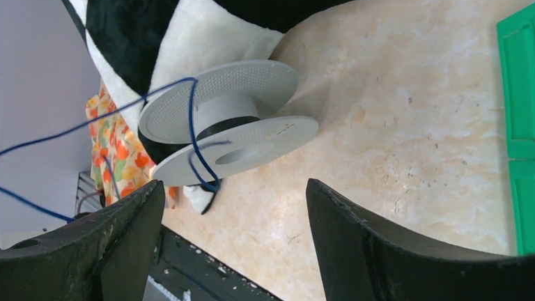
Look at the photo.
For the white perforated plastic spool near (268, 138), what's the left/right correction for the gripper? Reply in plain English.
Something like 31 mm to the right.
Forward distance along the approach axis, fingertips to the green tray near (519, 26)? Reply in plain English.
Approximately 147 mm.
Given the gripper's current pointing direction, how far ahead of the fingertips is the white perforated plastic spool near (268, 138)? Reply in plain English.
Around 129 mm to go.
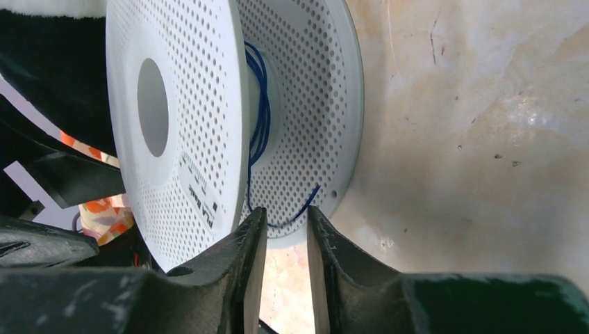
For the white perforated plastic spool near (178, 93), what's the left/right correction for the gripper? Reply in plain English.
Something like 46 mm to the left.
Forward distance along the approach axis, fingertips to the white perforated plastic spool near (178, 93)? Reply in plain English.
Approximately 28 mm.
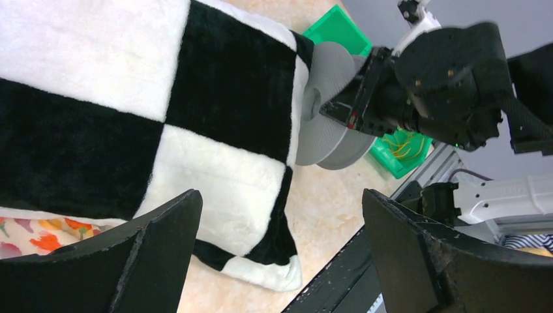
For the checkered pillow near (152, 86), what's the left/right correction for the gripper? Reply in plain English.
Something like 120 mm to the left.
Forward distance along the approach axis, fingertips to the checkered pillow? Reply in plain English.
Approximately 137 mm.
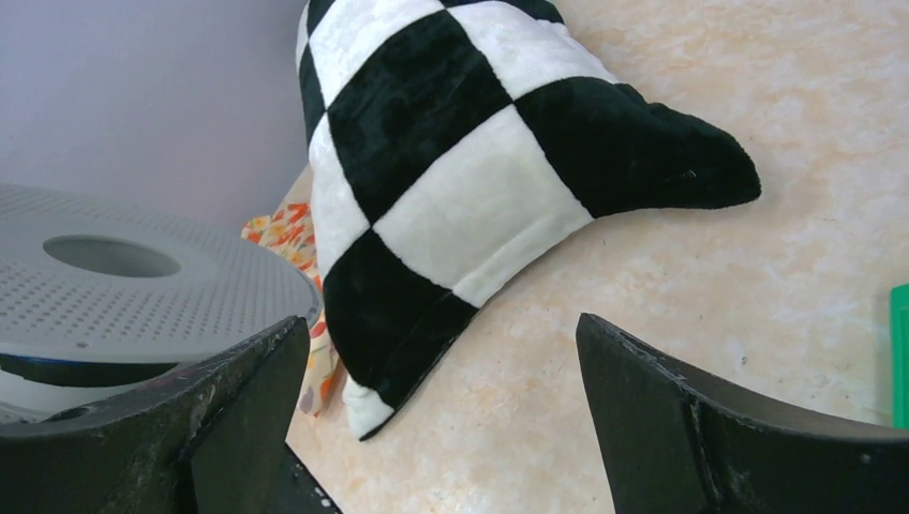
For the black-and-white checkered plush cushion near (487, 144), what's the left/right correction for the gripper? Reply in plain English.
Something like 30 mm to the right.
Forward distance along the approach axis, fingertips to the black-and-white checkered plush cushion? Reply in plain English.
Approximately 225 mm.
